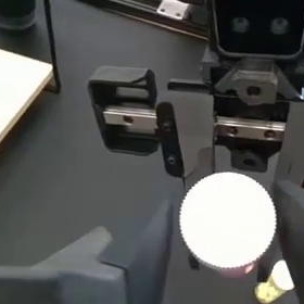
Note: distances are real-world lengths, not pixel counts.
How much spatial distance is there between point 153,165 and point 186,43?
0.959 feet

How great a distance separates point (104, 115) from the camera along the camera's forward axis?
0.685 feet

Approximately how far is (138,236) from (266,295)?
34.0cm

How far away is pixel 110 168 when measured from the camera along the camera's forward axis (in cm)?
45.8

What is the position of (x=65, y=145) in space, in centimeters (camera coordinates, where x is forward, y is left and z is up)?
(47.3, 11.1, 1.0)

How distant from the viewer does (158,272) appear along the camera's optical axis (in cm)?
8.8

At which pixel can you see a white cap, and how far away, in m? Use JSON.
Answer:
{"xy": [229, 220], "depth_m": 0.093}

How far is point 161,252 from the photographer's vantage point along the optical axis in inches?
3.50

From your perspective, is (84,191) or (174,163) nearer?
(174,163)

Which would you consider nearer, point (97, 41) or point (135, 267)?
point (135, 267)

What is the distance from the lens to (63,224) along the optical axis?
405 millimetres

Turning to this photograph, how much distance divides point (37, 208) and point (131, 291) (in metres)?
0.371

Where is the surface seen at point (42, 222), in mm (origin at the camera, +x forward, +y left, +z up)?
(404, 118, -78)

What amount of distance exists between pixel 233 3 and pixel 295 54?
0.138 feet

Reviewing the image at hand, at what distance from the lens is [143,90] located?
20.3cm

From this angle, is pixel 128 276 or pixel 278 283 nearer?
pixel 128 276

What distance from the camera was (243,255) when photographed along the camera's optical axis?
89mm

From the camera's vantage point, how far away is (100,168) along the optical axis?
0.456 meters
